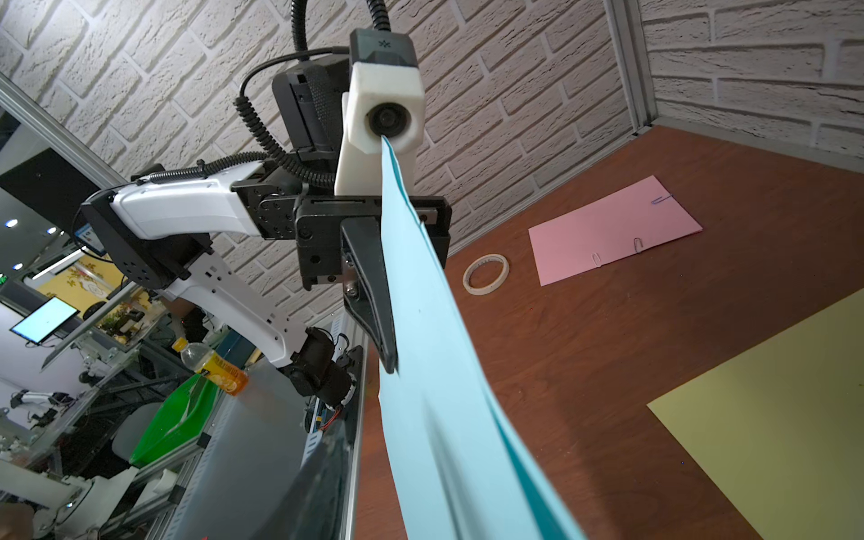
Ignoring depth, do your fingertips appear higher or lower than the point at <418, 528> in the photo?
In the photo, the fingertips appear higher than the point at <418, 528>.

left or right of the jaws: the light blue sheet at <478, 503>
Right, that's it.

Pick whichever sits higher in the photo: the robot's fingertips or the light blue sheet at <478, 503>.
The robot's fingertips are higher in the photo.

